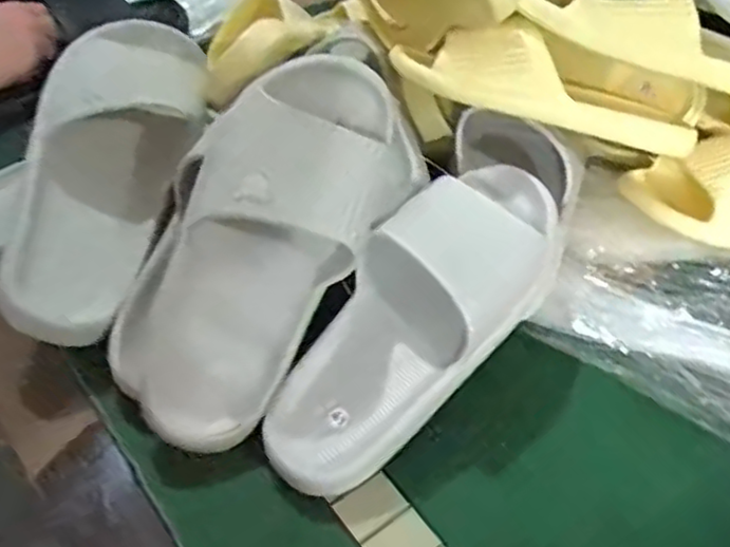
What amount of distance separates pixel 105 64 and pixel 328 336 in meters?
0.281

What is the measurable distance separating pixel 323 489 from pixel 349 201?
7.14 inches

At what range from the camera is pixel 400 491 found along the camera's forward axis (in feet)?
1.524

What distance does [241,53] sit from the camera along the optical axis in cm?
54.0

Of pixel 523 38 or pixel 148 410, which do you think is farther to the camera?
pixel 523 38

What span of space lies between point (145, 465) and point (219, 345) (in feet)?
0.301

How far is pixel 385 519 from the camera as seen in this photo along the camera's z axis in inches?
17.94

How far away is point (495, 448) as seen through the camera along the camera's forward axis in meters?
0.485

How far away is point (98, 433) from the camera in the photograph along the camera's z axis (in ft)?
1.671

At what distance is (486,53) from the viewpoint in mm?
541

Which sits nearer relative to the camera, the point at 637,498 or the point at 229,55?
the point at 637,498

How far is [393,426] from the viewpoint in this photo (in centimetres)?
46.2

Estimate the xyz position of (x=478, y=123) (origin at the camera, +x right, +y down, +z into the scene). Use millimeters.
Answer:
(98, -130, 638)

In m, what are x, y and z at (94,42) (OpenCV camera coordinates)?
(-0.198, -0.169, 0.559)

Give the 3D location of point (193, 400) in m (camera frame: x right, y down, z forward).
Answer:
(-0.108, 0.081, 0.479)

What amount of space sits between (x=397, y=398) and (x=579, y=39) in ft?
0.972

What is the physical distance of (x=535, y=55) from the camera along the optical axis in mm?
531

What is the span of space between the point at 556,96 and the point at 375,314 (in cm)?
20.9

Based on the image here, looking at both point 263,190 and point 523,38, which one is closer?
point 263,190

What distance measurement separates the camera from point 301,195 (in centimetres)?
45.9

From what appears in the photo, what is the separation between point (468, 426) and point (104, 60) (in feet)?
1.252
